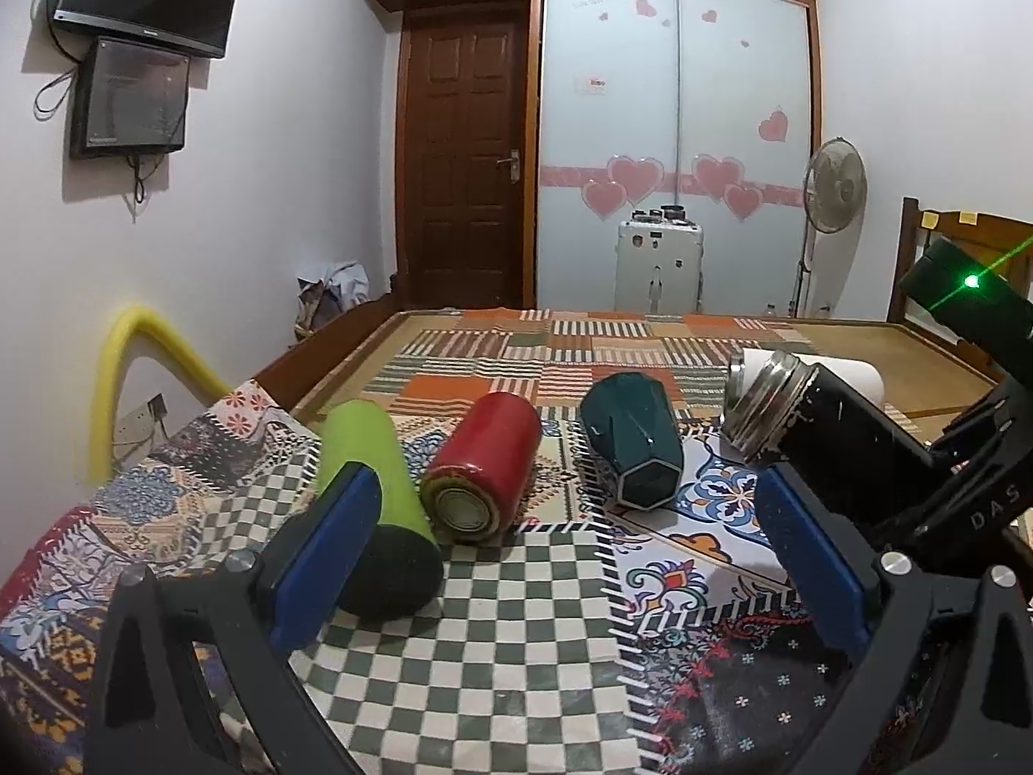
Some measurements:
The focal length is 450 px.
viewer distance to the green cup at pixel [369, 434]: 26.5 cm
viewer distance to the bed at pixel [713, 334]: 126.5 cm
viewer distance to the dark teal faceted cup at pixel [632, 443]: 27.7 cm
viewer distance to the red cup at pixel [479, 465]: 24.3 cm
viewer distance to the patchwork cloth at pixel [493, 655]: 17.1 cm
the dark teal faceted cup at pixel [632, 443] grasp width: 5.6 cm
